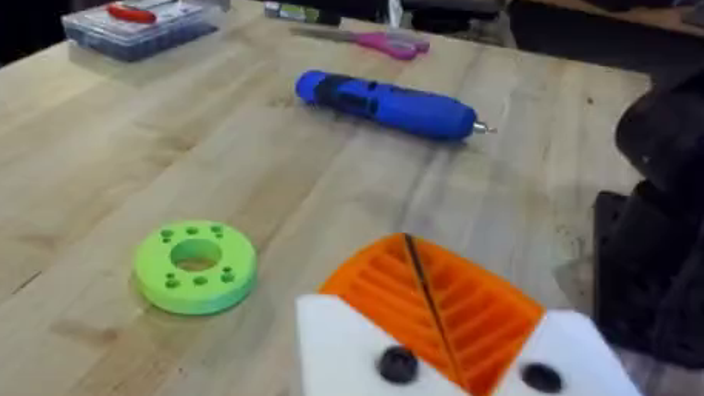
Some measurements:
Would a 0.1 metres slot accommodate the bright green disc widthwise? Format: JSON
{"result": true}
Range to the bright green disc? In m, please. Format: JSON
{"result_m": 0.437}
